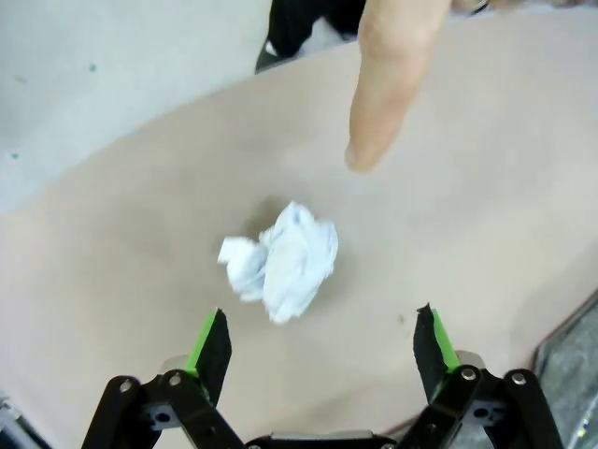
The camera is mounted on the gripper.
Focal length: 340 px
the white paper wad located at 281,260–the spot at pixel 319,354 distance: 86 millimetres.
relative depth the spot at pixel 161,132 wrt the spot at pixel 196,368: 60 millimetres.
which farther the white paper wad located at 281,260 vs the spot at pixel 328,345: The spot at pixel 328,345.
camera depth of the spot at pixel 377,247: 199 millimetres.
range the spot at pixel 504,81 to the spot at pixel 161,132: 219 millimetres.
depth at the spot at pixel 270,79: 165 millimetres.
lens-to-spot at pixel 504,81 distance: 186 millimetres.
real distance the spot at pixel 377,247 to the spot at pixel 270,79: 113 millimetres.
